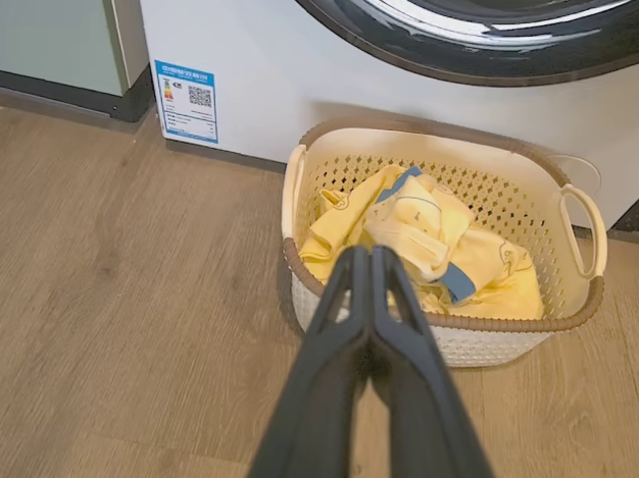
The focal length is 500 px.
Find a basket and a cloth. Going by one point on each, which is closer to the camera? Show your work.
Basket: pixel (514, 190), depth ≈ 55.9 cm
Cloth: pixel (400, 213), depth ≈ 43.4 cm
Comparison: 43.4 < 55.9
Closer to the camera: cloth
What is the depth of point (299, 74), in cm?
52.5
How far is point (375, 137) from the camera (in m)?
0.541
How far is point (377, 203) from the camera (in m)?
0.512
